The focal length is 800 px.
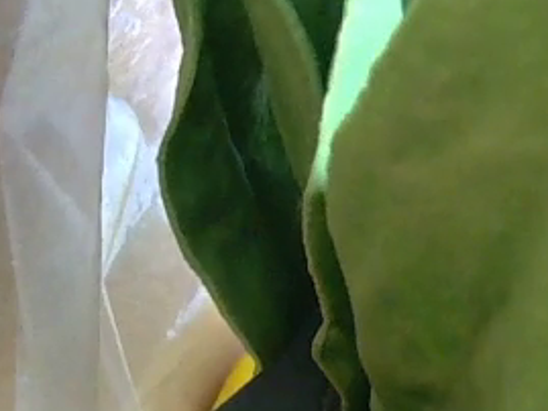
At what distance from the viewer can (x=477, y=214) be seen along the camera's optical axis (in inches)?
2.58

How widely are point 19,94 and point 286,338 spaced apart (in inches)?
2.26

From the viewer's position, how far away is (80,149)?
0.483ft

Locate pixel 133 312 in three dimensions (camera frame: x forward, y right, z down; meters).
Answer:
(0.169, -0.028, 0.022)

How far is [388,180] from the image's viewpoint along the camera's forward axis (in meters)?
0.072

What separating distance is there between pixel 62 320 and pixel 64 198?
22 mm

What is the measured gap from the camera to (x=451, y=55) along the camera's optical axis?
66mm

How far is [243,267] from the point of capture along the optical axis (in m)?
0.114

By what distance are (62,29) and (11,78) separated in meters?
0.015

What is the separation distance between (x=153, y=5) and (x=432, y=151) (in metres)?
0.110

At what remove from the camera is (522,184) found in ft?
0.202

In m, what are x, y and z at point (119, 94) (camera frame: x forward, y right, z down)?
(0.158, -0.029, -0.021)

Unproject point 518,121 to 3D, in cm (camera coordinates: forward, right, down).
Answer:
(6.2, 1.9, -0.7)

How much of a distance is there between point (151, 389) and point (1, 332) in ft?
0.169

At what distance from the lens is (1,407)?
0.133 meters

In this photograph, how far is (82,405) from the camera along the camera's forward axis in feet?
0.505

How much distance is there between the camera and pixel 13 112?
0.131m
